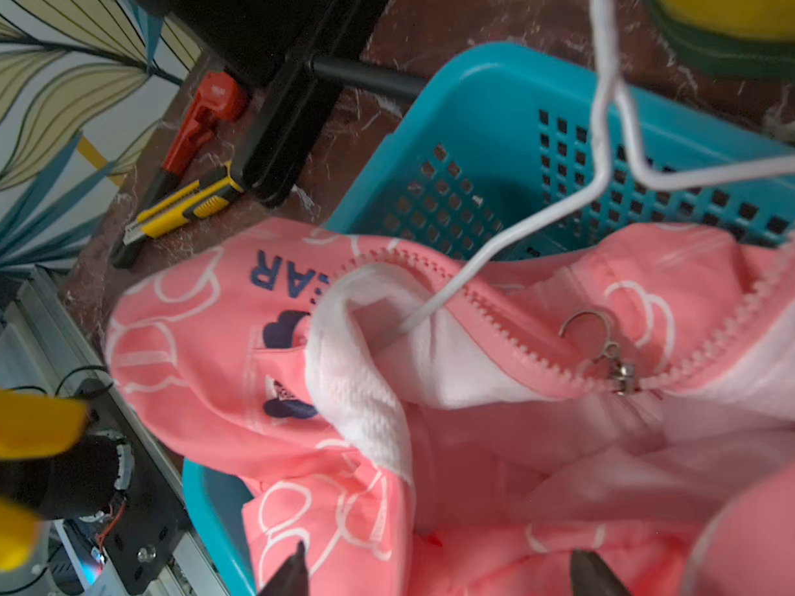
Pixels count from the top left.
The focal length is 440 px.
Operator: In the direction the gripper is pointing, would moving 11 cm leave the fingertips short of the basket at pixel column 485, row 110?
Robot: Yep
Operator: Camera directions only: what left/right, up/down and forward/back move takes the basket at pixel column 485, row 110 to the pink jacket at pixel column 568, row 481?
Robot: Right: 2.7 cm, down: 16.0 cm and back: 5.4 cm
